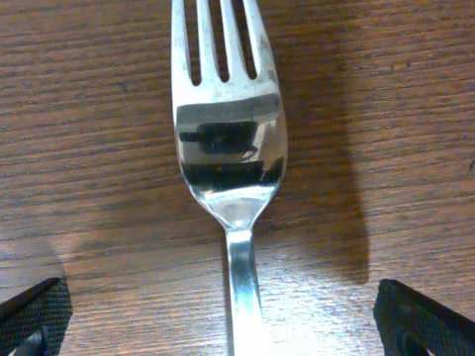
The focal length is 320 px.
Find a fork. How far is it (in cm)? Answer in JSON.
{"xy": [229, 117], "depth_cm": 7.5}
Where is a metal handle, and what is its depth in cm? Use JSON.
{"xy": [248, 340], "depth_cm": 10.0}
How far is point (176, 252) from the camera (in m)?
0.098
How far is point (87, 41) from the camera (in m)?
0.085
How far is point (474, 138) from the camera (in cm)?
9.7
